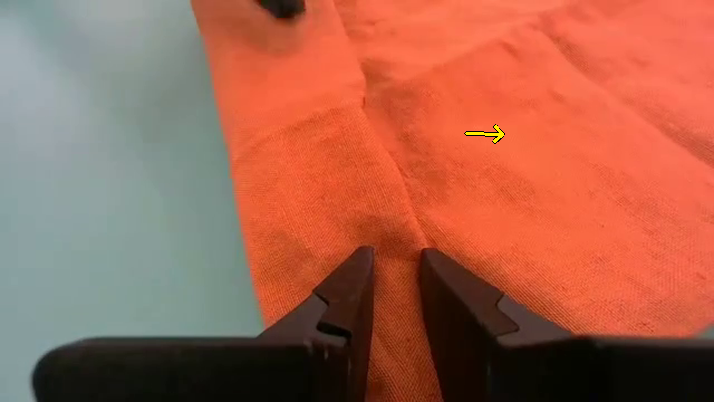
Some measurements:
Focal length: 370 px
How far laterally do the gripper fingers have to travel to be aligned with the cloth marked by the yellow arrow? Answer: 4.4 centimetres right
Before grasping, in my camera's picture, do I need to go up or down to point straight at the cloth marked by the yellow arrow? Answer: Up
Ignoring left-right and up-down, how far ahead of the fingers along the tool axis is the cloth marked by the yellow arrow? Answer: Roughly 4.5 centimetres
